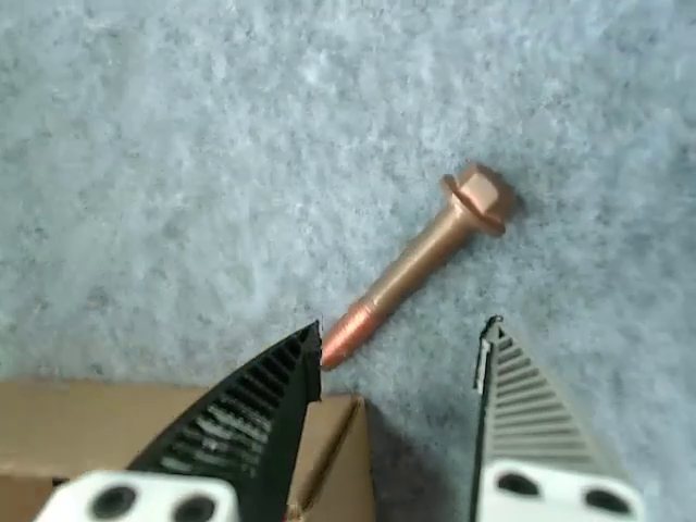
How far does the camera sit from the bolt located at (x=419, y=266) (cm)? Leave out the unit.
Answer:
12.8
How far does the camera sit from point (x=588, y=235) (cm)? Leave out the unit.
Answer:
12.2
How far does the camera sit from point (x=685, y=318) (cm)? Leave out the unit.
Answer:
12.1
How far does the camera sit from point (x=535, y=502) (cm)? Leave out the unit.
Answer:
7.1
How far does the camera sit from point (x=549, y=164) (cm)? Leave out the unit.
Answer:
12.1
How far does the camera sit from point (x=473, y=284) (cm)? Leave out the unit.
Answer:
13.4
